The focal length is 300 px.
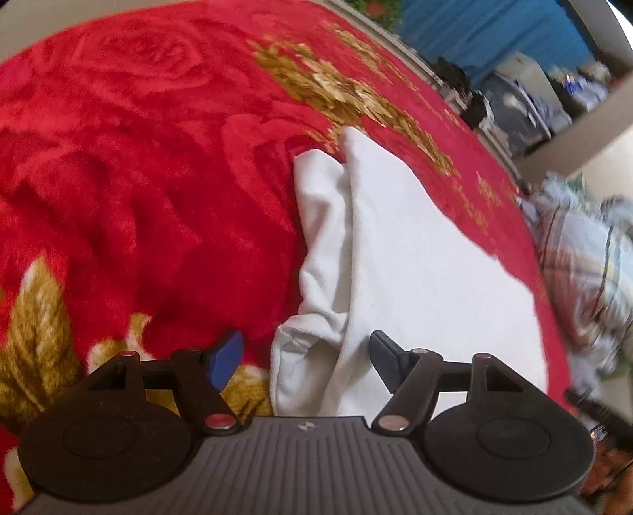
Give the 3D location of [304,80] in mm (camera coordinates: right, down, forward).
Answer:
(-7, -264, 364)

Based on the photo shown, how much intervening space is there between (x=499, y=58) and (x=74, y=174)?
2.94 meters

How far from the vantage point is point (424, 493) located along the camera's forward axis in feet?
0.12

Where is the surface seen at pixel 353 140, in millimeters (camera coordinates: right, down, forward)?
(40, -112, 247)

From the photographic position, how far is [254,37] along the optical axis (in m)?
0.36

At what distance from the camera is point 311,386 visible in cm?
15.7

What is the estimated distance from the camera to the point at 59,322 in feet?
0.33

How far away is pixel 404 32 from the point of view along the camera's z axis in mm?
1788

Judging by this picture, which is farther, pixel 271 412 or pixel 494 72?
pixel 494 72

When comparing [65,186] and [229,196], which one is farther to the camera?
[229,196]

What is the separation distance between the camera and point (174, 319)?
0.449 ft

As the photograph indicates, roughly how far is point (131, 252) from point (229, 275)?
0.06m

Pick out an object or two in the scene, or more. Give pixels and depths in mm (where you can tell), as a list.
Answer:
- red flowered blanket (139, 178): 151 mm
- folded white garment (415, 277)

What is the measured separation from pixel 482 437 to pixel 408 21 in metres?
2.74

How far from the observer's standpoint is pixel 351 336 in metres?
0.15

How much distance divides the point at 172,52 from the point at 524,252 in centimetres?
105.5

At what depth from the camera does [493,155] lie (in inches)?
71.68

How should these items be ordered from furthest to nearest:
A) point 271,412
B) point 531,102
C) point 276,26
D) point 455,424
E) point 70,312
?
point 531,102 → point 276,26 → point 271,412 → point 70,312 → point 455,424
